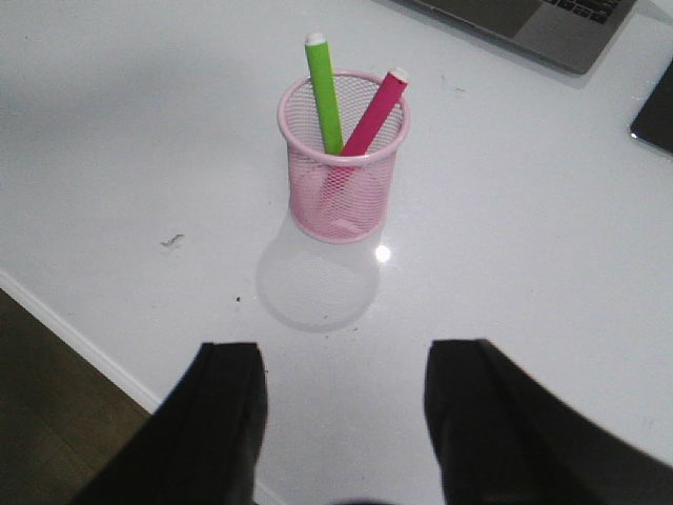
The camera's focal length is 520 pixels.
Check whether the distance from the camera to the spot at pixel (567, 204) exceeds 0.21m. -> yes
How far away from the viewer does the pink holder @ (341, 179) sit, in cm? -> 34.4
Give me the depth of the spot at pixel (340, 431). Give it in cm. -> 33.0
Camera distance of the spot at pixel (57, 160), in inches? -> 17.5
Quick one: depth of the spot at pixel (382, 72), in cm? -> 52.5
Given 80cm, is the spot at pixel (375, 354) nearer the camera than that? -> yes
